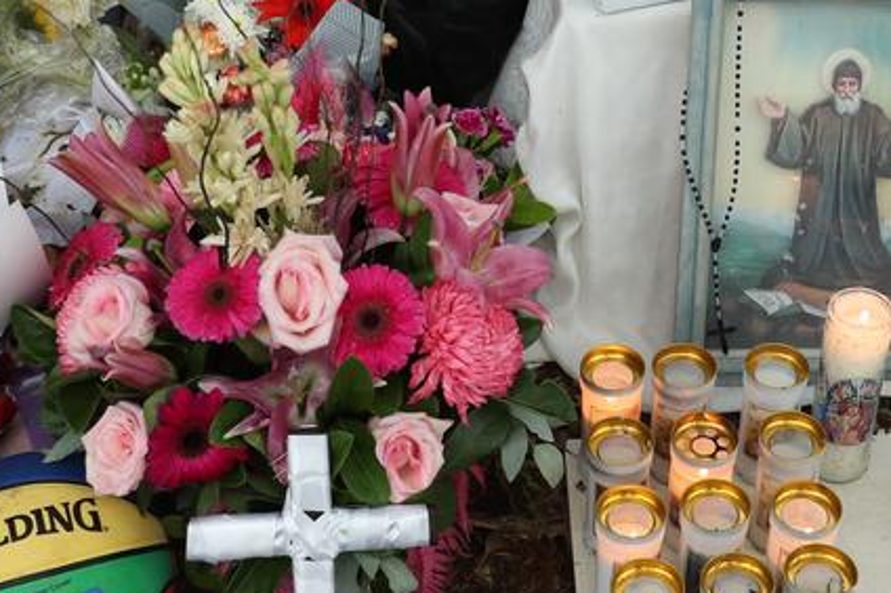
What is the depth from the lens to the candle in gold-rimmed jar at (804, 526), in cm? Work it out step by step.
Opposite edges: (780, 487), (779, 574)
Real size across the line of sight ≈ 13.0 cm
Size in pixels = √((780 - 779)² + (574 - 487)²) = 87 px
Focal length ≈ 1760 px
Depth = focal length · real size / size in pixels = 1760 · 13.0 / 87 = 263.0 cm
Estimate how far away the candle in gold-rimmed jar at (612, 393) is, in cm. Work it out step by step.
Opposite edges: (611, 344), (611, 420)
Real size across the line of sight ≈ 12.2 cm
Size in pixels = 420 - 344 = 76 px
Depth = focal length · real size / size in pixels = 1760 · 12.2 / 76 = 282.5 cm
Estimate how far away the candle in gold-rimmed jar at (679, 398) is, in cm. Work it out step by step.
Opposite edges: (663, 347), (662, 456)
Real size across the line of sight ≈ 17.4 cm
Size in pixels = √((663 - 662)² + (456 - 347)²) = 109 px
Depth = focal length · real size / size in pixels = 1760 · 17.4 / 109 = 281.0 cm
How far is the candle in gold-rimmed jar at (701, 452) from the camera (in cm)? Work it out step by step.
Opposite edges: (678, 421), (678, 503)
Real size across the line of sight ≈ 12.7 cm
Size in pixels = 503 - 421 = 82 px
Depth = focal length · real size / size in pixels = 1760 · 12.7 / 82 = 272.6 cm
